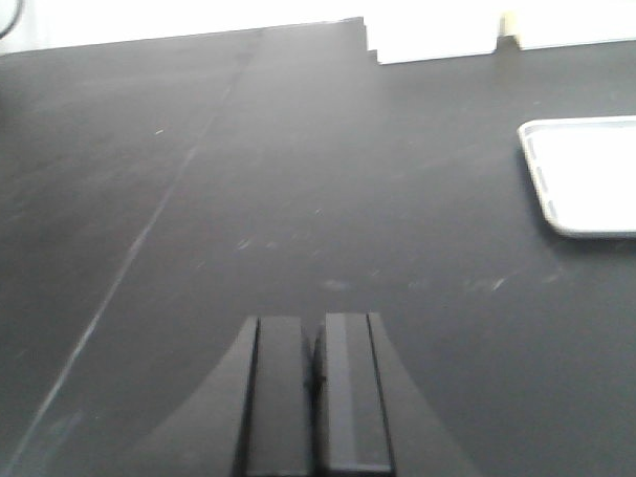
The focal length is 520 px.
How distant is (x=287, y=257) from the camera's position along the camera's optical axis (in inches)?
13.51

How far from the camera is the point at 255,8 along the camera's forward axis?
2.541 feet

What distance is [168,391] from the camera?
27.2 cm

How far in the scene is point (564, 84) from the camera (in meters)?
0.493

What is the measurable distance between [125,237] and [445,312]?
239mm

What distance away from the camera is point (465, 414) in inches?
9.48

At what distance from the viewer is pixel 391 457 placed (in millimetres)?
74

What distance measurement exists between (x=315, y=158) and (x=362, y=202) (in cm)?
8.2

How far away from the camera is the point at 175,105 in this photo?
1.920ft

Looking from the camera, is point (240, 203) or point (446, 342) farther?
point (240, 203)

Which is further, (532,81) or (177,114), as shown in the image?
(177,114)

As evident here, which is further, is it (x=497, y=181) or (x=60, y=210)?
(x=60, y=210)

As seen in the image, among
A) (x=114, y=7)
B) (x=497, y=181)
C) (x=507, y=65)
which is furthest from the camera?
(x=114, y=7)

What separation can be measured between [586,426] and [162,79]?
23.95 inches

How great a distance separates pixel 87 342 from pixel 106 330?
0.012m

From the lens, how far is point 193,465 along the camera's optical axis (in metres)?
0.068

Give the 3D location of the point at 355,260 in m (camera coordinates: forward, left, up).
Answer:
(0.332, -0.024, -0.014)

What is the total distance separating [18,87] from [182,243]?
1.648 ft

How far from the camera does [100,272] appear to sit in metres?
0.357

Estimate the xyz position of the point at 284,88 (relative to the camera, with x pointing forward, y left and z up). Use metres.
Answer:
(0.583, 0.038, 0.171)

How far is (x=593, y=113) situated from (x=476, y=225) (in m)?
0.188

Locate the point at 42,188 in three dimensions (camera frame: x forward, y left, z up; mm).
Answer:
(461, 245, 45)

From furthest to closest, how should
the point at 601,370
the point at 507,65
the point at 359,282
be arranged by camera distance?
the point at 507,65 > the point at 359,282 > the point at 601,370
